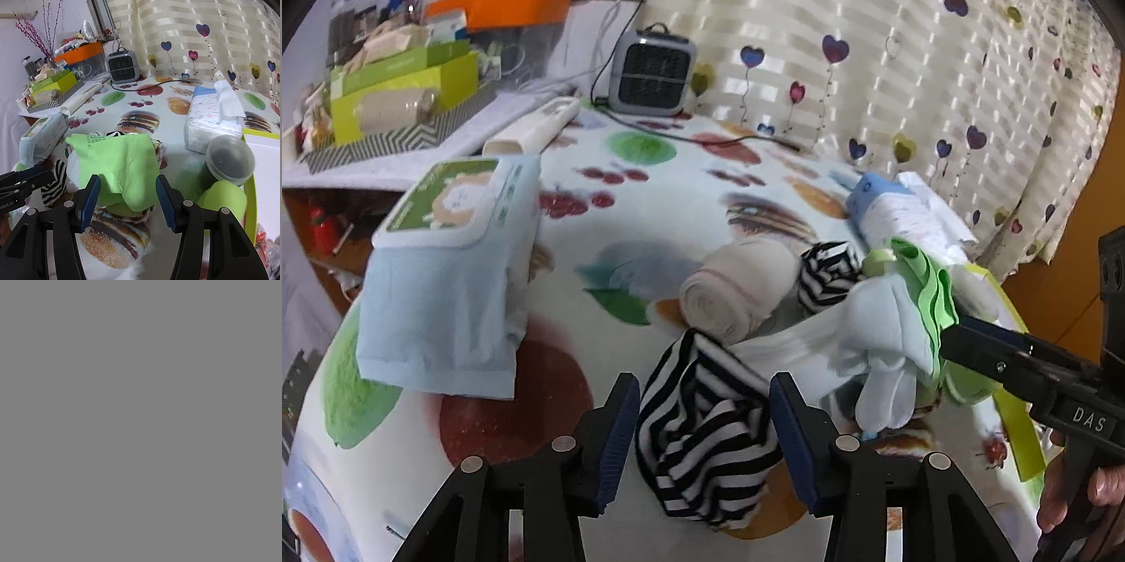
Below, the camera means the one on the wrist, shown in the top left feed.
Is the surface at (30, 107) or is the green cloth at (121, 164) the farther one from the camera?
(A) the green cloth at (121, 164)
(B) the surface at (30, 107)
(B)

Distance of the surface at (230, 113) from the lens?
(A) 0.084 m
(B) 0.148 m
(B)

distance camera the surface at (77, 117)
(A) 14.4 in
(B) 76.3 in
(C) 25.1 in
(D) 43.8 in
(A)

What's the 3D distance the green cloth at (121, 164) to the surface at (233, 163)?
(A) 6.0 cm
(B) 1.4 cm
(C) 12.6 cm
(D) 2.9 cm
(C)

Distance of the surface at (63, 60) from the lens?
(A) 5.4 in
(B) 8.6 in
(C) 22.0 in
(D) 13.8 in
(C)

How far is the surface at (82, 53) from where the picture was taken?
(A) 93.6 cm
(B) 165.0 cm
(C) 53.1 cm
(C)

